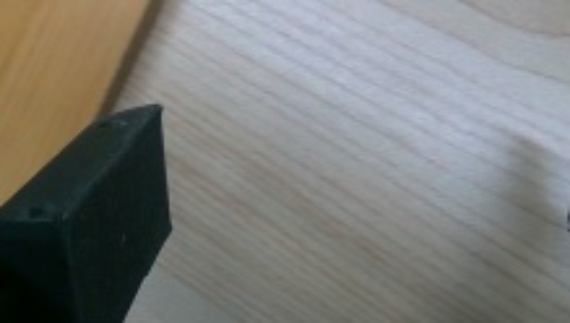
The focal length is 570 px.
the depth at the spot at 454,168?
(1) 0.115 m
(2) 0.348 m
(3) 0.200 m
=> (1)
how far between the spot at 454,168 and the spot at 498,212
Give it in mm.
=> 12 mm
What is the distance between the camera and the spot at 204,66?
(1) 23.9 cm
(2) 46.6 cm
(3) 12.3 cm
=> (3)
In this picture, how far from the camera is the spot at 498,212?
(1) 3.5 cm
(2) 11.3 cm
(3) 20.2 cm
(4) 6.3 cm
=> (2)
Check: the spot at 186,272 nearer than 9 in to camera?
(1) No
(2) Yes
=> (2)
